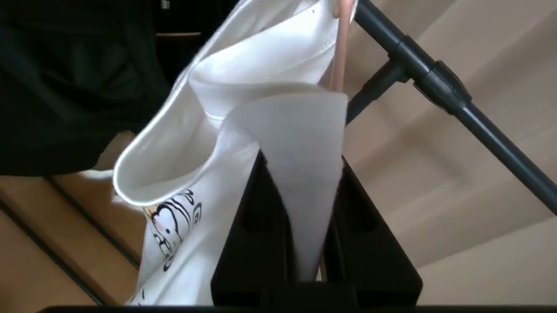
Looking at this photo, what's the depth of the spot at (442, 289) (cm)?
65.9
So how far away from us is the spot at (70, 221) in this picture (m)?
1.095
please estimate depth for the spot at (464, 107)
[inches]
12.9
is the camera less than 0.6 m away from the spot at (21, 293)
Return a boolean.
False
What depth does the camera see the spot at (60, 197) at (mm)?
1122
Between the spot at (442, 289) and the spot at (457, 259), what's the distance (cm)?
10.9
